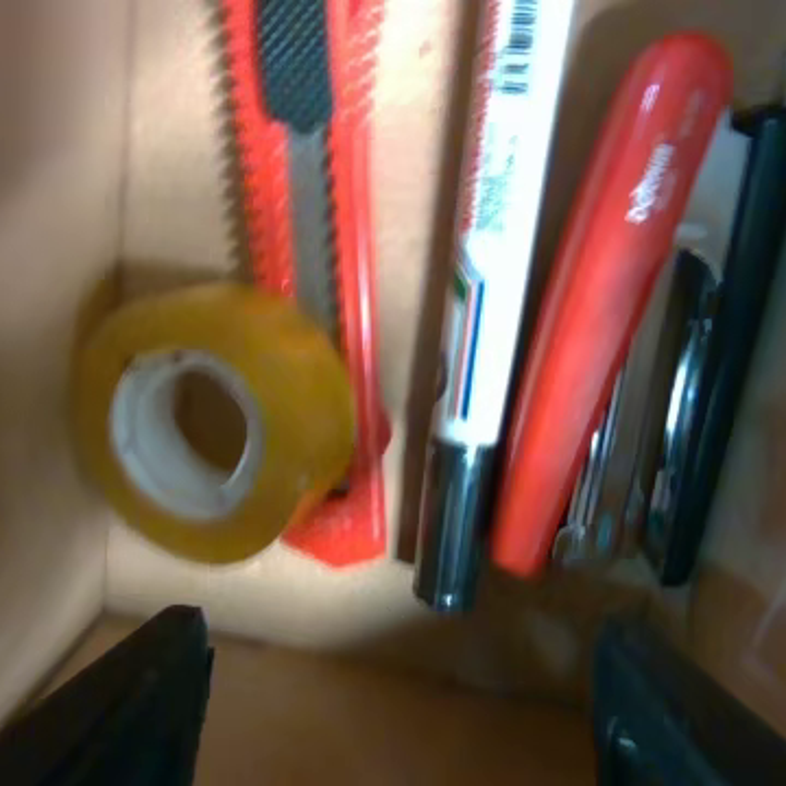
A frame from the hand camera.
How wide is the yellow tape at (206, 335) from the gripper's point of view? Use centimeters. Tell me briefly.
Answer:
A gripper closing on the yellow tape at (206, 335) needs an opening of about 5.7 centimeters.
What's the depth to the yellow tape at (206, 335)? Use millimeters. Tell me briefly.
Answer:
The yellow tape at (206, 335) appears at a camera distance of 134 millimeters.
